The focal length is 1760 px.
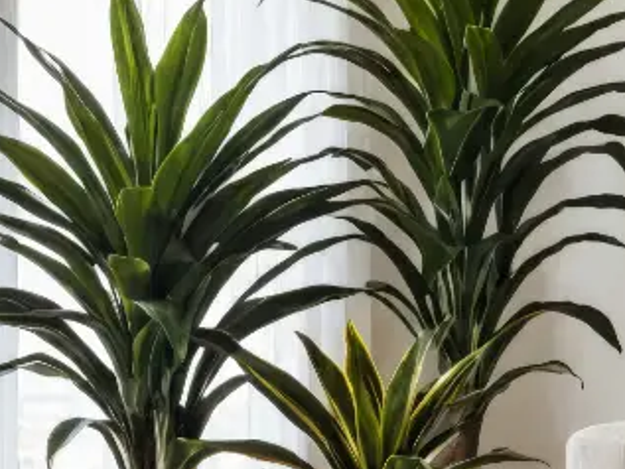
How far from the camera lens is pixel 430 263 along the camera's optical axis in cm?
381

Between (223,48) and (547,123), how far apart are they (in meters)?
0.90

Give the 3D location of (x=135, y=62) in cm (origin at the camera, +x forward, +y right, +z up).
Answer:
(335, -34, 33)

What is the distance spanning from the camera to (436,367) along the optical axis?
14.0ft

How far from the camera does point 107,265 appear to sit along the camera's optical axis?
10.8 feet

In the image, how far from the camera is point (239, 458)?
14.3 ft

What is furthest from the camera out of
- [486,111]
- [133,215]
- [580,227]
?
[580,227]

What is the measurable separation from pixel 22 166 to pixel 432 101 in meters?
1.08

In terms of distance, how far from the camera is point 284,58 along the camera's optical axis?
142 inches

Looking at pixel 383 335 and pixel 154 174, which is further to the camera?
pixel 383 335

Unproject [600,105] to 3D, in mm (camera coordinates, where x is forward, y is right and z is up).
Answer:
(4552, 741, 332)

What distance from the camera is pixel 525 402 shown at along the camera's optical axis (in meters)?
4.70

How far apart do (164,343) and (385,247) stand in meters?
0.78

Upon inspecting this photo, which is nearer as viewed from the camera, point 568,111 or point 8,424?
point 8,424

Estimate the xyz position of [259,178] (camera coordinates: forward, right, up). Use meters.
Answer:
(3.35, -0.10, 0.11)

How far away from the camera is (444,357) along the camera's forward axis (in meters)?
3.97

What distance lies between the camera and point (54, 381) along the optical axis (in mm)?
4069

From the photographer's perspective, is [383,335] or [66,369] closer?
[66,369]

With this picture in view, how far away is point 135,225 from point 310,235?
1310 millimetres

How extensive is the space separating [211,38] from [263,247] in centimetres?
110

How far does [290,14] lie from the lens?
449 centimetres

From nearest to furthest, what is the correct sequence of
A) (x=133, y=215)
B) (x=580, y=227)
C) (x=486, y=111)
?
1. (x=133, y=215)
2. (x=486, y=111)
3. (x=580, y=227)

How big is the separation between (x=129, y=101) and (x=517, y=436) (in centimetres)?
182
